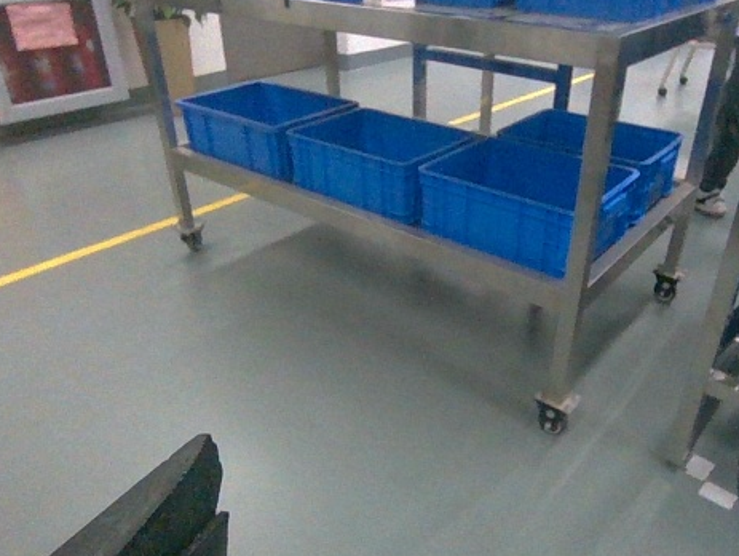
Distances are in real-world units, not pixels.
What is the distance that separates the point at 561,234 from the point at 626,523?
24.06 inches

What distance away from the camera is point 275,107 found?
2.286 metres

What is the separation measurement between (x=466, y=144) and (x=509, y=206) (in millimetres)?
400

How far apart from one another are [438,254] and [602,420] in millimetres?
573

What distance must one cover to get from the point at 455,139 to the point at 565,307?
681 millimetres

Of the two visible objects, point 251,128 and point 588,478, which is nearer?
point 588,478

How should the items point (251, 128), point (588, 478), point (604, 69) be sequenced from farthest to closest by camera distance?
point (251, 128) → point (588, 478) → point (604, 69)

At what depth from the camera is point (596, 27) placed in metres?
1.160

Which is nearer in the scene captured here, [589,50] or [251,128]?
[589,50]

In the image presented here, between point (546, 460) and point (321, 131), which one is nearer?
point (546, 460)

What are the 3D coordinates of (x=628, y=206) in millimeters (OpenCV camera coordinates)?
(610, -168, 1478)

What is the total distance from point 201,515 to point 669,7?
151.3 centimetres

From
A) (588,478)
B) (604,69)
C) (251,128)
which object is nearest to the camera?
(604,69)

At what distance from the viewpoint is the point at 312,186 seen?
1.821m

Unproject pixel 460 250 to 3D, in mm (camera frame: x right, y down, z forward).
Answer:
(213, -65, 1498)

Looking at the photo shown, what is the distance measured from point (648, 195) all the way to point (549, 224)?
44.9cm

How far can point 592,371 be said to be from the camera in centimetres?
169.0

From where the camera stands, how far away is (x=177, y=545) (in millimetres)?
88

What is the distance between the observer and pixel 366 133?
6.658 ft

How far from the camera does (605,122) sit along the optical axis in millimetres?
1111

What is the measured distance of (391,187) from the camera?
1603 mm

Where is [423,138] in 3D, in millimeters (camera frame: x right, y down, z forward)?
(161, -407, 1892)

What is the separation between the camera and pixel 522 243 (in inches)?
54.97
